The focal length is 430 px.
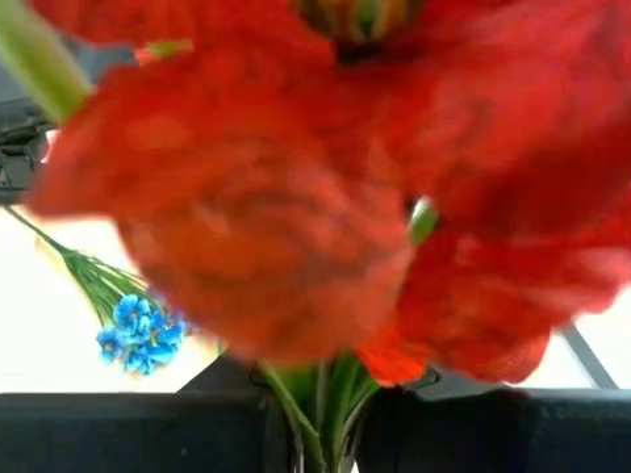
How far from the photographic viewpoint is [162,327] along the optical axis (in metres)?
0.382

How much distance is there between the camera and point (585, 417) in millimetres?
37

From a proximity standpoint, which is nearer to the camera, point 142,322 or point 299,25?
point 299,25

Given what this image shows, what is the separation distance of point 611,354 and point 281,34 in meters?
1.849

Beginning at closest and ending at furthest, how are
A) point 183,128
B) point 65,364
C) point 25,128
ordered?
point 183,128 → point 65,364 → point 25,128

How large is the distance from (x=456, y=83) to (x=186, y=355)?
39.7 cm

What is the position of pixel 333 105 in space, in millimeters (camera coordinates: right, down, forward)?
(2, -19, 63)

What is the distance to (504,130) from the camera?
0.202 ft

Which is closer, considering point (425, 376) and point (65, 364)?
point (425, 376)

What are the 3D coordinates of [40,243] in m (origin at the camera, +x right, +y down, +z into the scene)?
(-0.310, 0.008, 0.458)

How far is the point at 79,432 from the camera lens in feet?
0.108

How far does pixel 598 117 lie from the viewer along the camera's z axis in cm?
6.1

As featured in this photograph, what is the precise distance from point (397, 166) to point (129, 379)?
1.284 ft

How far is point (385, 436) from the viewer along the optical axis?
0.070 metres

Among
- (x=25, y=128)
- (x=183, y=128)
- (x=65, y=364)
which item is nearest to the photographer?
(x=183, y=128)

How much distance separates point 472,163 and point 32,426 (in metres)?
0.060

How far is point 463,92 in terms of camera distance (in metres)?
0.061

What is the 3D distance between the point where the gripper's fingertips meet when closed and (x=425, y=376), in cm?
4.7

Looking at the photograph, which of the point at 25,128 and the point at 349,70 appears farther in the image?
the point at 25,128

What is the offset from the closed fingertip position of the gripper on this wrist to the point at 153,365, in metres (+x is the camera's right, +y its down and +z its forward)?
(-0.153, 0.102, 0.275)

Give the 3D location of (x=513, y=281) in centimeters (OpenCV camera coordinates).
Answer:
(3.0, 0.7, 6.7)

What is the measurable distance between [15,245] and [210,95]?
1.663 ft

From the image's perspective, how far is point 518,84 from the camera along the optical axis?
0.200 feet

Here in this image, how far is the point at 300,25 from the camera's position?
6.2 centimetres

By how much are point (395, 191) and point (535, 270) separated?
0.080 feet

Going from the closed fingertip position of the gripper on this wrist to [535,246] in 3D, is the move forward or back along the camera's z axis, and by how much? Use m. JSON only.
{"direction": "back", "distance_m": 0.044}

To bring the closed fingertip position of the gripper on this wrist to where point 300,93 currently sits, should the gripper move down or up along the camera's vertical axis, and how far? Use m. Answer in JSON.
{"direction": "up", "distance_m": 0.038}
